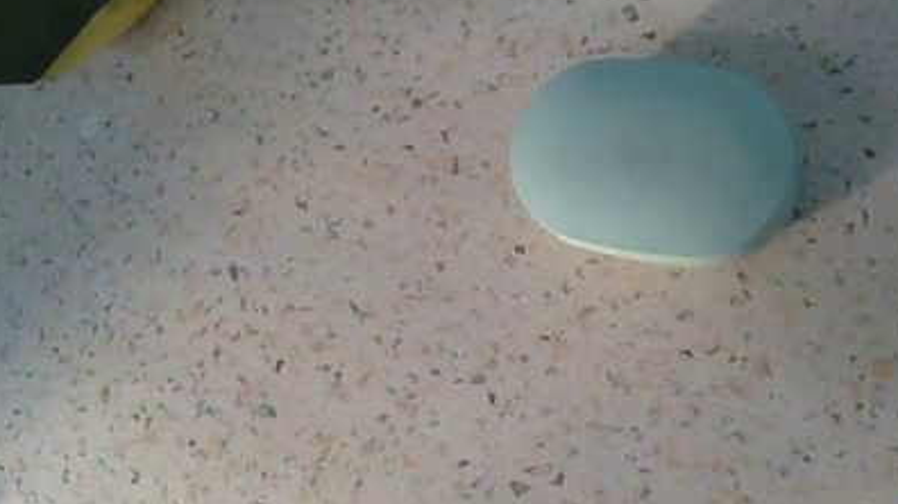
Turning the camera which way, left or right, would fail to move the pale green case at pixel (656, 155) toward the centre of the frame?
left
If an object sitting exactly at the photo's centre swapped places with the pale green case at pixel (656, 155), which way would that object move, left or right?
right
